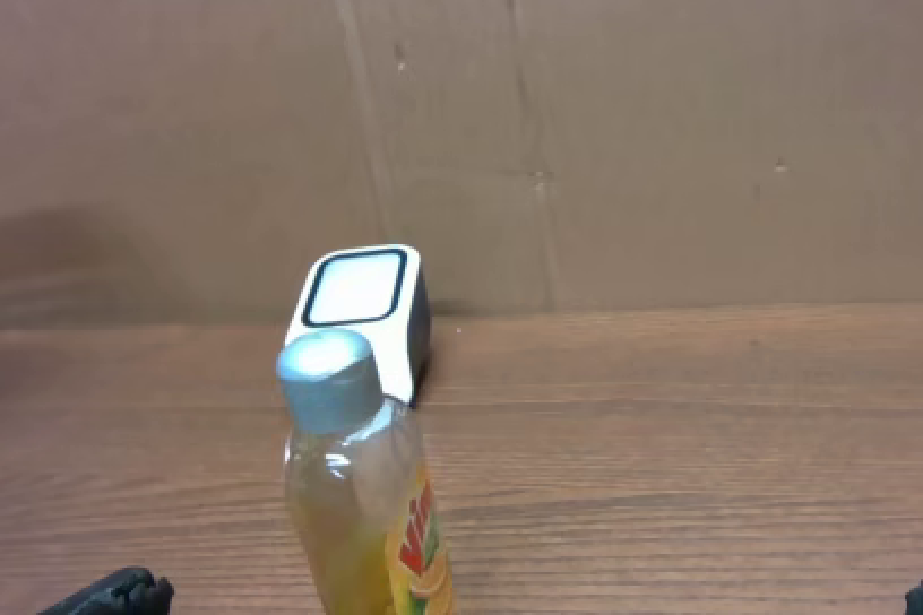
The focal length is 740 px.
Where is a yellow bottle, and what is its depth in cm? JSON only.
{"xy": [358, 480], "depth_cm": 23.8}
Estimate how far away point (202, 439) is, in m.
0.529
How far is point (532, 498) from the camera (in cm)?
41.7
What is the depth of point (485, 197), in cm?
62.8
